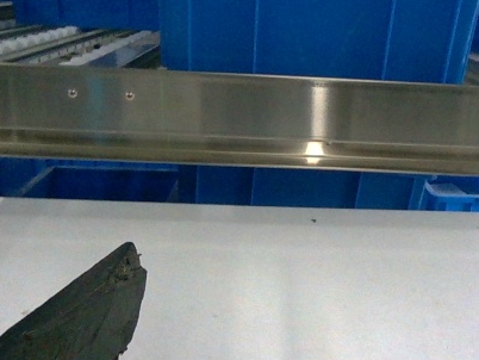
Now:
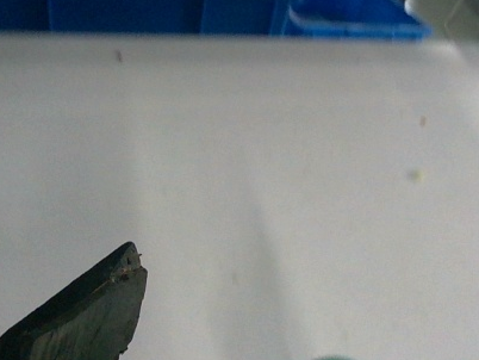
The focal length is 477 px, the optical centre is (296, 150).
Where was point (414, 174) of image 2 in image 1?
out of view
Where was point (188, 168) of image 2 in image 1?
[358, 295]
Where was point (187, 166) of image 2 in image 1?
[357, 293]
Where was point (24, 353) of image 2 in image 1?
on the gripper
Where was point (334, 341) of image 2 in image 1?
out of view
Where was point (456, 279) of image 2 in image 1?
out of view
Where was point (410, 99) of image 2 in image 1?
out of view
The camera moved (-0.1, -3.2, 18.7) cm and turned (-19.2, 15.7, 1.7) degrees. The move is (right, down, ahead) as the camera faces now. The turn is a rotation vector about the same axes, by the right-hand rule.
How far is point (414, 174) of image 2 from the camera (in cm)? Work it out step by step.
Same point in image 1: out of view, so can't triangulate
Estimated depth ≈ 36.0 cm
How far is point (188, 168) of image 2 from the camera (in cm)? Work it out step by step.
Same point in image 1: (358, 295)
Lens distortion: small
Corrected for the turn = (358, 295) rotated by (19.2, -15.7, -1.7) degrees = (227, 130)
Parallax in x = 227 − 188 = 39 px
Pixels from centre = 227 − 296 = -69 px
Depth = (focal length × move right − pixels from centre × move ahead) ÷ parallax = (477 × (-0.1) − (-69) × 18.7) ÷ 39 = (-47.7 − (-1290.3)) ÷ 39 = 1242.6 ÷ 39 = 31.9 cm
